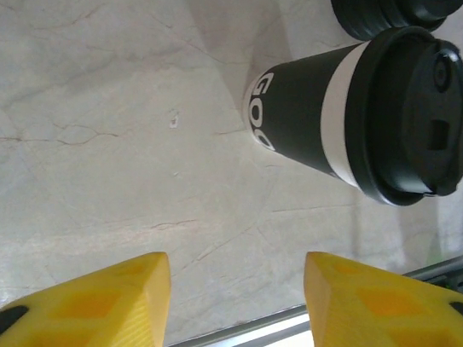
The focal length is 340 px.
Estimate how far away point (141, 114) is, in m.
0.21
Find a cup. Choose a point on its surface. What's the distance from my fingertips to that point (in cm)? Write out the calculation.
Where the fingertips would meet: pixel (236, 270), depth ≈ 9.3 cm
Cup: pixel (372, 112), depth ≈ 14.3 cm
Forward = object depth - fingertip depth = 14.3 - 9.3 = 5.0 cm
Right of the fingertips ≈ 5.9 cm
Down from the fingertips ≈ -4.8 cm
Straight-line distance = √(forward² + right² + down²) = √(5.0² + 5.9² + (-4.8)²) = 9.1 cm
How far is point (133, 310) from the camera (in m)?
0.06
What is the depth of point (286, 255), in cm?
28.8
